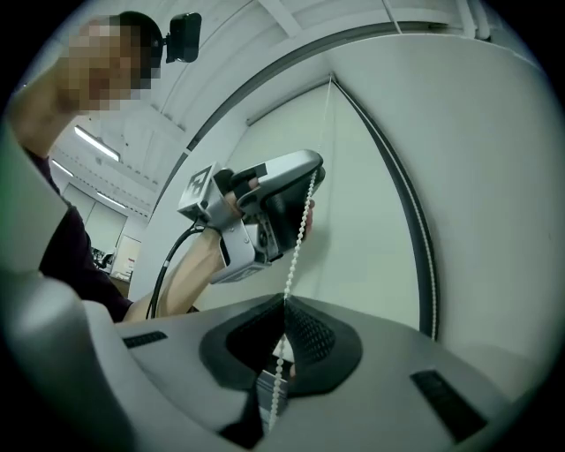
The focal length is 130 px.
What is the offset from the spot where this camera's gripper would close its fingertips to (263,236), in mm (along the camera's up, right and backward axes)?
(40, -17, -55)

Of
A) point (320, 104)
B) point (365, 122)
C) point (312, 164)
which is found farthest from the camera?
point (320, 104)

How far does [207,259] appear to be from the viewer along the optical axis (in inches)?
6.69

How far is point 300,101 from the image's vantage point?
23.60 inches

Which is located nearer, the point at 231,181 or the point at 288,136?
the point at 231,181

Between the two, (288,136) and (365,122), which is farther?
(288,136)

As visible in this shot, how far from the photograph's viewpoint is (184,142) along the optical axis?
118.3 cm

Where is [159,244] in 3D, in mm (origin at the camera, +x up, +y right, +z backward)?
(-76, -514, -433)

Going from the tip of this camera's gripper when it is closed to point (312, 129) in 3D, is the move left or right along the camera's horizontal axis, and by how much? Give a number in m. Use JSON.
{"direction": "right", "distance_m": 0.111}

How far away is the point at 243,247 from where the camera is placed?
14.6 cm

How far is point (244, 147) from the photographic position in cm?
67.1

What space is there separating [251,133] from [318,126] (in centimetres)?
53.7

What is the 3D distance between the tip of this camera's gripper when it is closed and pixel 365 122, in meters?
0.476

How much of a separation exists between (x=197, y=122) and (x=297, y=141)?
1325 mm

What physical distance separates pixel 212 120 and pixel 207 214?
1489mm

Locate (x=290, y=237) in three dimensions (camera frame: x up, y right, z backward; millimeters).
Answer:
(-15, 9, -183)

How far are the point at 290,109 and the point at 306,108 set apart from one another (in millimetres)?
136

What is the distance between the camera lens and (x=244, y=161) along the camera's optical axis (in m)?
0.578

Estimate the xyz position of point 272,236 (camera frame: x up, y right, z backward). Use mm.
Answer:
(-14, -15, -180)

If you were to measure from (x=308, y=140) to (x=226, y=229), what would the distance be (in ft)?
1.306

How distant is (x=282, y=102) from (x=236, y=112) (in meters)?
0.341

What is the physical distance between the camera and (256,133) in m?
0.689

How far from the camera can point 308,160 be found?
5.57 inches

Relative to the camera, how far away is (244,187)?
15.0 cm

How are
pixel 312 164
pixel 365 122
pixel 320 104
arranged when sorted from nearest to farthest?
pixel 312 164, pixel 365 122, pixel 320 104
